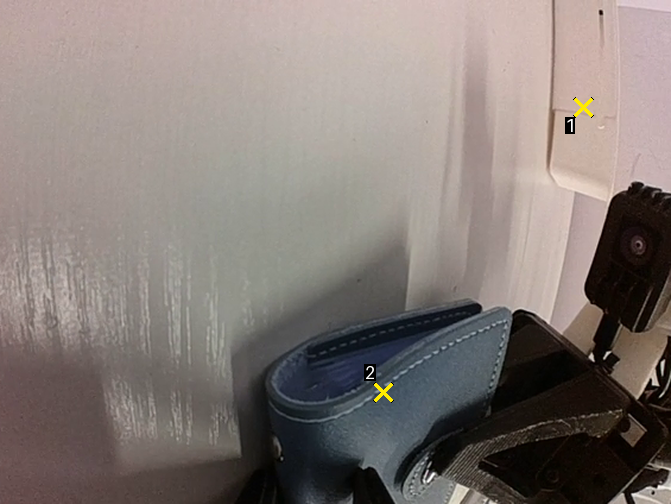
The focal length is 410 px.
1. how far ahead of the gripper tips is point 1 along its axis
Approx. 252 millimeters
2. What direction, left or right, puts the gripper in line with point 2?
Right
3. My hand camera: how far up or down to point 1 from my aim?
Up: 103 millimeters
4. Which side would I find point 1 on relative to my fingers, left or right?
Right
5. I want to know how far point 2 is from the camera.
Approx. 82 millimeters
